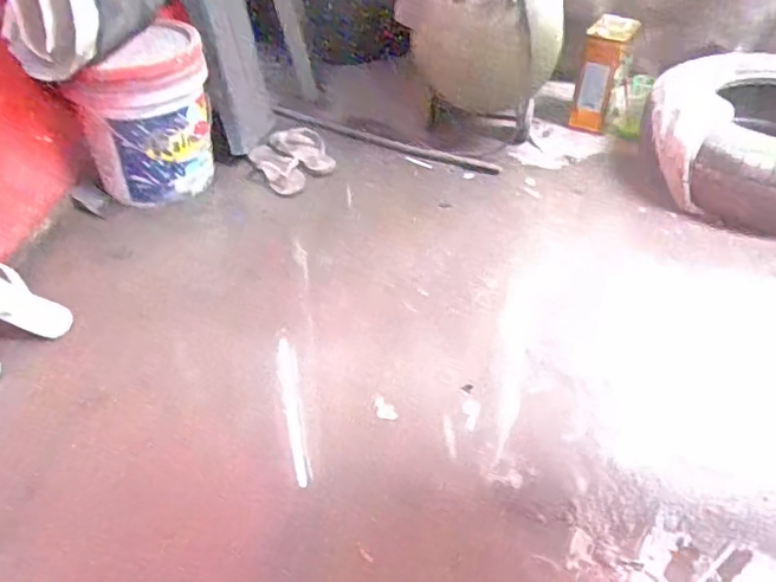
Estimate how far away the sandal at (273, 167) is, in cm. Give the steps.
Opposite edges: (261, 145), (298, 193)
Actual size ~ 15.8 cm
Size in pixels = sqrt((298 - 261)**2 + (193 - 145)**2) = 61 px
Focal length ~ 660 px
Depth = focal length * actual size / size in pixels = 660 * 15.8 / 61 = 171.0 cm
